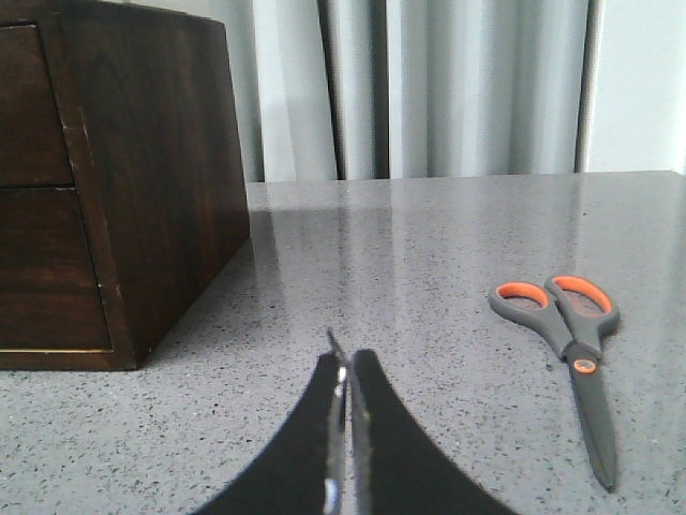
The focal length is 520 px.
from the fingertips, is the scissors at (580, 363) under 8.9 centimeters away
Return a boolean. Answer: False
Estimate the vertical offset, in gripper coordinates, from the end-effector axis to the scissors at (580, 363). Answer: Down by 8.8 centimeters
